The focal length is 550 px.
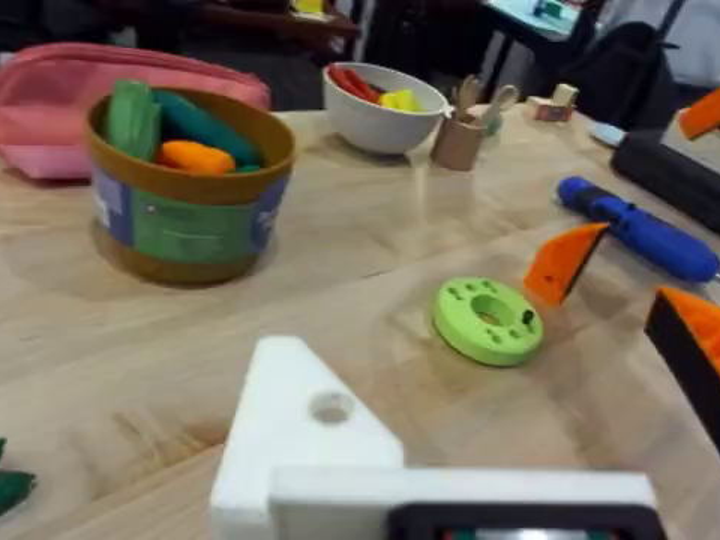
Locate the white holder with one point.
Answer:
[300,428]

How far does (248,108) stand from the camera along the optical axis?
1.458ft

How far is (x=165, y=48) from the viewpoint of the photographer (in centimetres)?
144.9

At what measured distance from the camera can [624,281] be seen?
0.56m

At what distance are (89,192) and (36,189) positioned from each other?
0.04 meters

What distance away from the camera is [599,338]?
0.47 m

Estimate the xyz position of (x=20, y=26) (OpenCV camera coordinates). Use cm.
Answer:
(-106.8, -76.9, 181.5)

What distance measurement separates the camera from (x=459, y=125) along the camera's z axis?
2.140 ft

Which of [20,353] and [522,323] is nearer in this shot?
[20,353]

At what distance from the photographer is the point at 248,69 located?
11.327 ft

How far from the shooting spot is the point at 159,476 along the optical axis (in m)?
0.29

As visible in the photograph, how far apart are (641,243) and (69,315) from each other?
0.56 meters

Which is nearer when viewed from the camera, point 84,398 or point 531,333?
point 84,398

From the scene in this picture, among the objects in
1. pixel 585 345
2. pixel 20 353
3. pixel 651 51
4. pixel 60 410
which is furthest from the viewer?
pixel 651 51

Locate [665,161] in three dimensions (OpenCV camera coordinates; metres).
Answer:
(0.440, -0.157, 0.759)

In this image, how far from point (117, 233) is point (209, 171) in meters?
0.07

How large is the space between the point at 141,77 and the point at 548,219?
1.478ft

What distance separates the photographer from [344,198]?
1.850 feet
